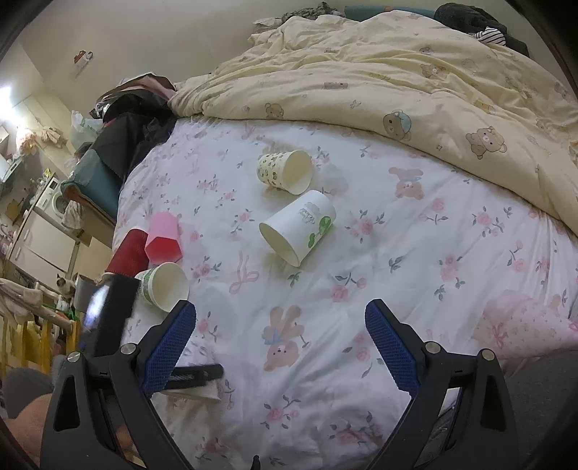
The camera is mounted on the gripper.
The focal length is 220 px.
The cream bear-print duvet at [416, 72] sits 13in from the camera.
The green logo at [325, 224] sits 11in from the camera.
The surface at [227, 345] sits 10in from the camera.
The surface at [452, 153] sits 9in from the camera.
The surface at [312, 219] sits 10in from the camera.
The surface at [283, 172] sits 12in from the camera.
